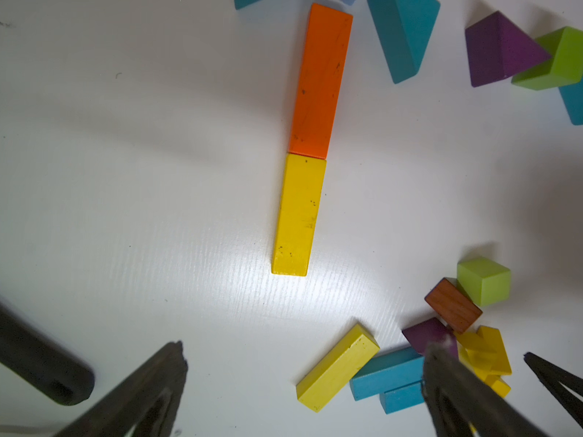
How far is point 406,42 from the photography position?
0.154 metres

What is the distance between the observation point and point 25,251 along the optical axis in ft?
0.609

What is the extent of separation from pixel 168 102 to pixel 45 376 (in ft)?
0.701

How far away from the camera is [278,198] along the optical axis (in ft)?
0.646

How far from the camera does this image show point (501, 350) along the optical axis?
0.826 feet

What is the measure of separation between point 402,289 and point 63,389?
295 mm

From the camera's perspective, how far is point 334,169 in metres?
0.197

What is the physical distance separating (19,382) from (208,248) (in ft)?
0.602

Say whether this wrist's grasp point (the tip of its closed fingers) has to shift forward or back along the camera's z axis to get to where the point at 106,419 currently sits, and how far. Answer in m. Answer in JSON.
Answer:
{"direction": "back", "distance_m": 0.032}

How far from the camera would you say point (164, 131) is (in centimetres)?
17.6

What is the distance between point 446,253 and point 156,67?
0.909 ft

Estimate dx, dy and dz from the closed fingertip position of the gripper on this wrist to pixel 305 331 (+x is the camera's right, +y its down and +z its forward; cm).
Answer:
(0.9, 5.0, 13.7)

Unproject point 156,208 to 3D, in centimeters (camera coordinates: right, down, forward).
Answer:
(-10.0, -0.7, 18.8)

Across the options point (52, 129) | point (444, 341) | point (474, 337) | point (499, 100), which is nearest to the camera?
point (52, 129)

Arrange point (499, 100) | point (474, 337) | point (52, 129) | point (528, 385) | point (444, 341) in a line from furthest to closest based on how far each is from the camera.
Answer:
point (528, 385) → point (474, 337) → point (444, 341) → point (499, 100) → point (52, 129)

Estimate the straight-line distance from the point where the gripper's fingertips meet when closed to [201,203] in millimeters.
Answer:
135

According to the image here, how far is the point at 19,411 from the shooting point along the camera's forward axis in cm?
21.7

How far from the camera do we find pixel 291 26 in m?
0.168

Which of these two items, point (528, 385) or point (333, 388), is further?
point (528, 385)

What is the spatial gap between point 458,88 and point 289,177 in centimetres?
15.5

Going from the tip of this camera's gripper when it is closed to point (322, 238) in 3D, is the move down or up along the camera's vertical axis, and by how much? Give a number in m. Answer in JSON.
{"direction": "up", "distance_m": 0.034}

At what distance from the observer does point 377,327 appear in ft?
0.797

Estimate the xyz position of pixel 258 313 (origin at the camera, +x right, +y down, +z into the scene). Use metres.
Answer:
(-0.029, 0.080, 0.221)

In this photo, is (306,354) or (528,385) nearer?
(306,354)

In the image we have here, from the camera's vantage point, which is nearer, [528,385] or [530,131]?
[530,131]

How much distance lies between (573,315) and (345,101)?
364 millimetres

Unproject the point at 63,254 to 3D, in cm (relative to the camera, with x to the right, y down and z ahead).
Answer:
(-16.7, 2.5, 18.9)
